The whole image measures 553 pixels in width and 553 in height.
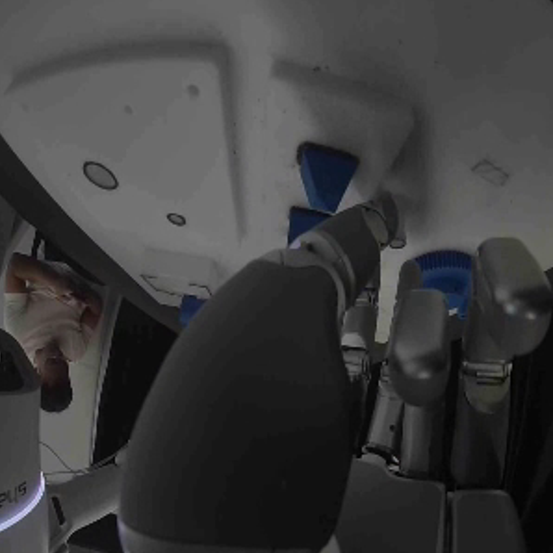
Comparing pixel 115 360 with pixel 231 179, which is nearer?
pixel 231 179

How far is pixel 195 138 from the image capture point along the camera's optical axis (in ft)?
0.319

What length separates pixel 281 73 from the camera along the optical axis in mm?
75

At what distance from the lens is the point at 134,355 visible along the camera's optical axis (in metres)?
1.435

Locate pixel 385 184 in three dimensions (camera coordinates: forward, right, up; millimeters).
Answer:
(111, 51, 37)

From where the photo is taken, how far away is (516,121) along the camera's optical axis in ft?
0.200

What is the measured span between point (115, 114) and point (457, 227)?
0.176 metres

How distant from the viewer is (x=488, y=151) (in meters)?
0.076

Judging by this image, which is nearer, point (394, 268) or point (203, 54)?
point (203, 54)

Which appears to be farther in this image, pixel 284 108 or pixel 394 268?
pixel 394 268

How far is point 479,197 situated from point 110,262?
369 mm

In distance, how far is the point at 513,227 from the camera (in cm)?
10.3

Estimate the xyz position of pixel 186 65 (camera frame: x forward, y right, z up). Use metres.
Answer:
(0.071, -0.031, 0.056)

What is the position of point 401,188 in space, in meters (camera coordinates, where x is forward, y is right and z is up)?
(0.110, 0.060, 0.036)

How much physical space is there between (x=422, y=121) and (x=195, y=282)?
188mm

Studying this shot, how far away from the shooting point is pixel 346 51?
68mm

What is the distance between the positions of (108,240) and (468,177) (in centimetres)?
28.0

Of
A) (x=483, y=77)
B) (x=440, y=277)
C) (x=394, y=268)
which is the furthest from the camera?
(x=394, y=268)

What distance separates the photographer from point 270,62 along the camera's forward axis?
0.250 feet

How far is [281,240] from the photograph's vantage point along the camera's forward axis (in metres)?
0.154

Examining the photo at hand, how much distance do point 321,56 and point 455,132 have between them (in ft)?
0.186

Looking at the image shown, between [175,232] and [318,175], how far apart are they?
11.7cm

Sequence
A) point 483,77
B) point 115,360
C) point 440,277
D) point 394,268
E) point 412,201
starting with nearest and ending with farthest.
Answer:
point 483,77 → point 412,201 → point 440,277 → point 394,268 → point 115,360
